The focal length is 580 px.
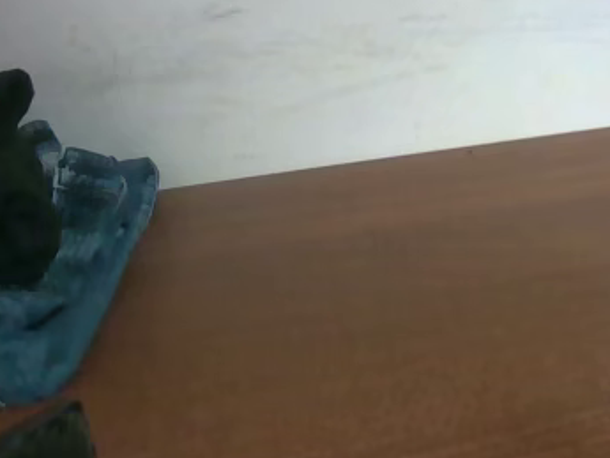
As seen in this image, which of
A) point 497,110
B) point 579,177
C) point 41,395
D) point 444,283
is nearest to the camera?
point 41,395

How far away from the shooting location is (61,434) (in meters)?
0.091

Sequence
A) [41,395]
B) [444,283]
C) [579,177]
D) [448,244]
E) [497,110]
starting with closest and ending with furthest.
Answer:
[41,395]
[444,283]
[448,244]
[579,177]
[497,110]

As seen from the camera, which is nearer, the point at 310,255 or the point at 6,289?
the point at 6,289

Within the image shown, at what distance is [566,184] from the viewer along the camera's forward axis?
52.7cm

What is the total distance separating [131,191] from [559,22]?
1.516 feet

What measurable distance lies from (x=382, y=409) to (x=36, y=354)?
0.218 meters

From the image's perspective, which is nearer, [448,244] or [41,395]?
[41,395]

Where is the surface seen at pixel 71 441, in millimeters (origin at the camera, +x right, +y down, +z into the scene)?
(-36, 33, 94)

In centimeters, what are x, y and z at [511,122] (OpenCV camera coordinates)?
(23.4, -12.0, 62.4)

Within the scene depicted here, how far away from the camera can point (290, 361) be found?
1.242 ft

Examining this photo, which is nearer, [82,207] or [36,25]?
[82,207]

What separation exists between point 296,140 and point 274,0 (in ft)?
0.469

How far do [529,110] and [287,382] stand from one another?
431 millimetres

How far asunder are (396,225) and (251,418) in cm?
23.2

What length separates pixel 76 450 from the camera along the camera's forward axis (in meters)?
0.095

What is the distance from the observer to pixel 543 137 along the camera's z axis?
2.069 feet

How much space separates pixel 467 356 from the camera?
1.165ft

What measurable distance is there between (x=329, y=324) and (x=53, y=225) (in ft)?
0.646

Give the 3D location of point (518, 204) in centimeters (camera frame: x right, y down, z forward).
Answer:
(19.8, -2.3, 51.1)

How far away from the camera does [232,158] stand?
2.083 feet

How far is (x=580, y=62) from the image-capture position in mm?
592

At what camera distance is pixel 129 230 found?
1.700 ft
